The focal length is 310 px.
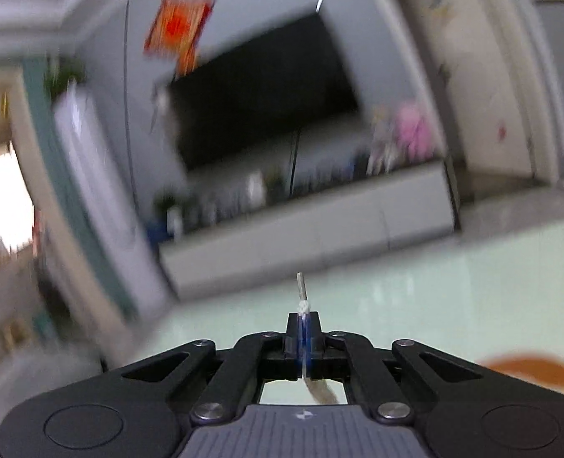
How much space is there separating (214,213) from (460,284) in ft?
6.980

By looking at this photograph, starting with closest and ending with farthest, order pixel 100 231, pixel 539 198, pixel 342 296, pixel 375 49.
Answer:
pixel 342 296 < pixel 539 198 < pixel 375 49 < pixel 100 231

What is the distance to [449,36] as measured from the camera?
2064 mm

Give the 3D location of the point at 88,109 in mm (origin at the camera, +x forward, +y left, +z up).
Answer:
(2170, 1668, 1043)

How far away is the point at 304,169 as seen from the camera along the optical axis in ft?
7.250

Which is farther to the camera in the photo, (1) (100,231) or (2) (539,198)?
(1) (100,231)

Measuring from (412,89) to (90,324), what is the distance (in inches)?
133.66

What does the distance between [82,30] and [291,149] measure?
7.879 ft

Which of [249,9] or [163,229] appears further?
[163,229]

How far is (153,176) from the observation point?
2.462m

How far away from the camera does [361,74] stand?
190.1 cm

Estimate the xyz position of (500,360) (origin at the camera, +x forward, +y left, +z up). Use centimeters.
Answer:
(31.2, -28.7, -17.2)

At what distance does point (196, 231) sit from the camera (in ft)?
7.390

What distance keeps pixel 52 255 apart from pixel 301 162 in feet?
7.979

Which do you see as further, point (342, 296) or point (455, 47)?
point (455, 47)

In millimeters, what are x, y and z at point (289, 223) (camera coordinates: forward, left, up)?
(2014, -46, 35)

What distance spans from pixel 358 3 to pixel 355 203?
1.444m

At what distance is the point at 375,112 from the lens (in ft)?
6.460

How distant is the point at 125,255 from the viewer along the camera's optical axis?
2.307 m

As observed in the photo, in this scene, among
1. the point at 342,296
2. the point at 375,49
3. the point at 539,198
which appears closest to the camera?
the point at 342,296

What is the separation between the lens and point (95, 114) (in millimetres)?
2244

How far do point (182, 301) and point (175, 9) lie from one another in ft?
7.718

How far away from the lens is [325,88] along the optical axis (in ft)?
6.202
